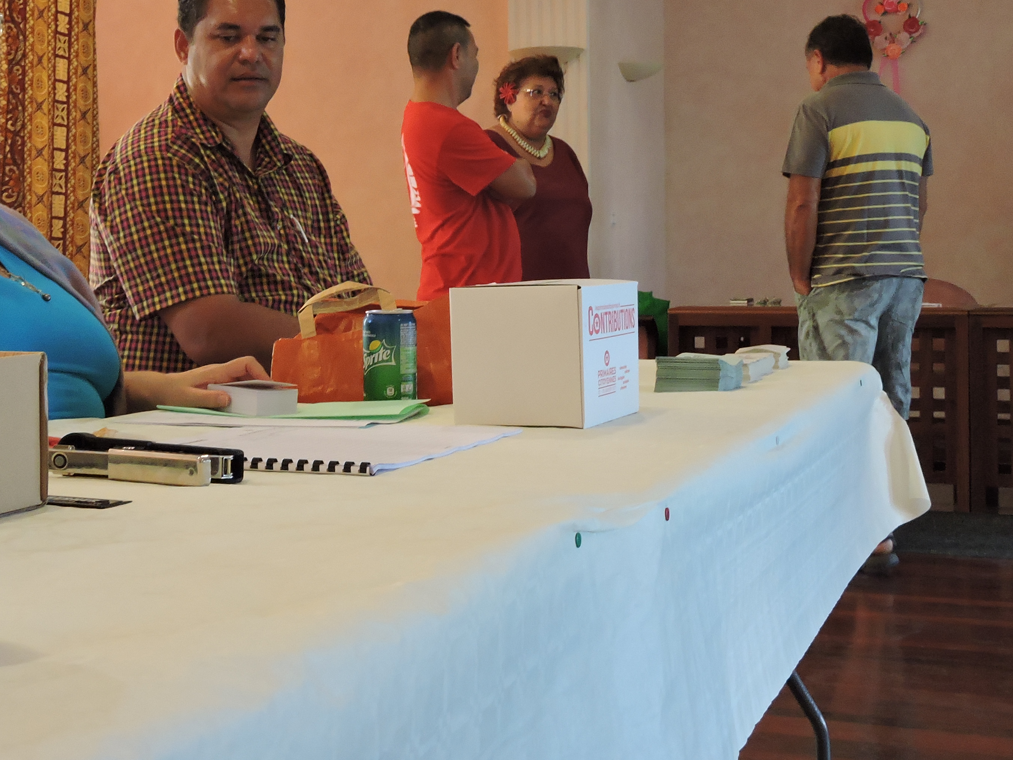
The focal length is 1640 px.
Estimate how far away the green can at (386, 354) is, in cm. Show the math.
Opposite edges: (388, 309), (391, 399)
True size ~ 11.1 cm
Apparent size = sqrt((391 - 388)**2 + (399 - 309)**2) = 90 px
Distance = focal length * true size / apparent size = 1640 * 11.1 / 90 = 202.3 cm
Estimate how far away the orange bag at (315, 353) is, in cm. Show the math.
Opposite edges: (272, 377), (391, 294)
True size ~ 18.5 cm
Apparent size = sqrt((391 - 272)**2 + (377 - 294)**2) = 145 px
Distance = focal length * true size / apparent size = 1640 * 18.5 / 145 = 209.2 cm
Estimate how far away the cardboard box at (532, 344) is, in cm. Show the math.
Opposite edges: (451, 352), (638, 352)
True size ~ 20.7 cm
Apparent size = 638 - 451 = 187 px
Distance = focal length * true size / apparent size = 1640 * 20.7 / 187 = 181.5 cm
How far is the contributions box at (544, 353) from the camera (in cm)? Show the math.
Opposite edges: (451, 353), (639, 353)
True size ~ 20.7 cm
Apparent size = 639 - 451 = 188 px
Distance = focal length * true size / apparent size = 1640 * 20.7 / 188 = 180.6 cm
